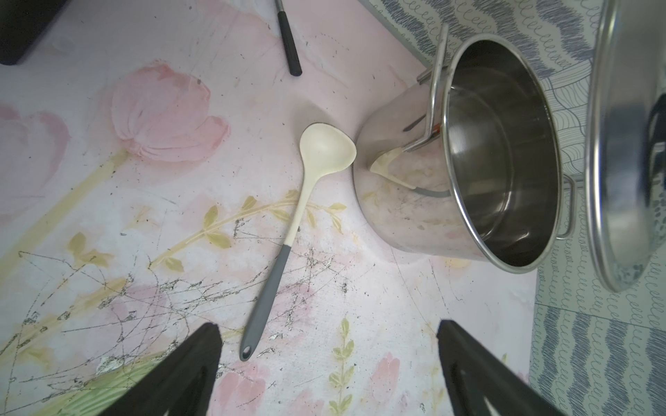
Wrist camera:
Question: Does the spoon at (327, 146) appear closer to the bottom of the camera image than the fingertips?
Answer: No.

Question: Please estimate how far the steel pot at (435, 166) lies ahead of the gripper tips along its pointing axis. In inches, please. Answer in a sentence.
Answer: The approach depth from the fingertips to the steel pot at (435, 166) is about 6.2 inches.

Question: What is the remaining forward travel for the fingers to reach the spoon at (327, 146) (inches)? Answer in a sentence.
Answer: Along the gripper's pointing direction, the spoon at (327, 146) lies ahead of the fingertips by 10.4 inches.

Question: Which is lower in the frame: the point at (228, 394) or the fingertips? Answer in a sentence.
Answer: In the frame, the point at (228, 394) appears lower than the fingertips.

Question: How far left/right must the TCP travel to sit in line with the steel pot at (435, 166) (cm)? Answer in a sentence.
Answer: Compared with the fingertips, the steel pot at (435, 166) sits off to the side by 10.5 centimeters to the right.

